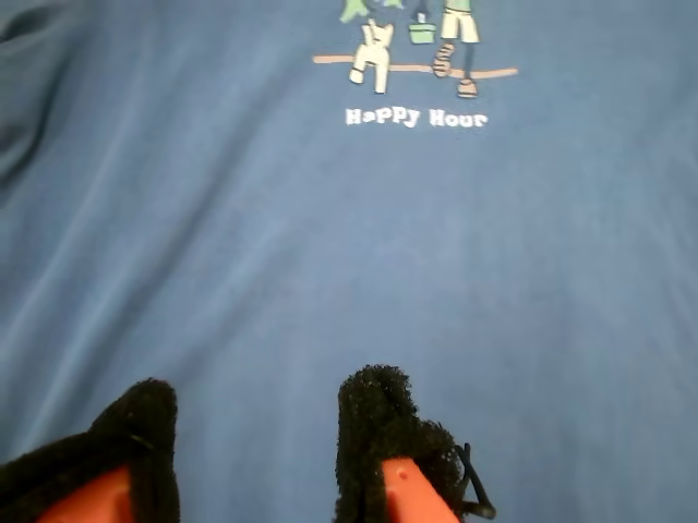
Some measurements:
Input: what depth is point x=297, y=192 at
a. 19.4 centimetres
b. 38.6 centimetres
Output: a.
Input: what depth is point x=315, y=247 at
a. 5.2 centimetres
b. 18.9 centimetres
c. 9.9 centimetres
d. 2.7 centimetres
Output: b.
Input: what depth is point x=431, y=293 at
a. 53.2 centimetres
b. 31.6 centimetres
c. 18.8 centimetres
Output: c.
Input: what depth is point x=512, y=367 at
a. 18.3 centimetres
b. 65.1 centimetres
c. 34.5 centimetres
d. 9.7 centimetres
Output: a.
